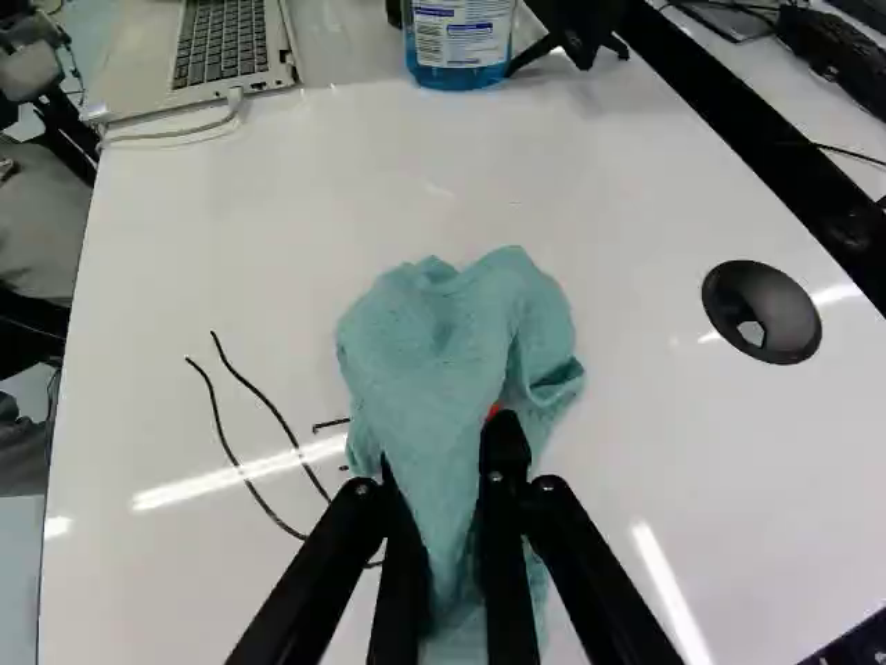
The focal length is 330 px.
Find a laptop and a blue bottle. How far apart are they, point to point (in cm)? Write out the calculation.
Laptop: at (229, 43), depth ≈ 36.2 cm
Blue bottle: at (460, 49), depth ≈ 31.6 cm
Gap in the image plane ≈ 26.7 cm
Depth gap = 36.2 - 31.6 = 4.6 cm
Total distance = sqrt(gap in the image plane^2 + depth gap^2) = sqrt(26.7^2 + 4.6^2) = 27.1 cm
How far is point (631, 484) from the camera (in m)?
0.198
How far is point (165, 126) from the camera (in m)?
0.319
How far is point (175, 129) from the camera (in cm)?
31.9
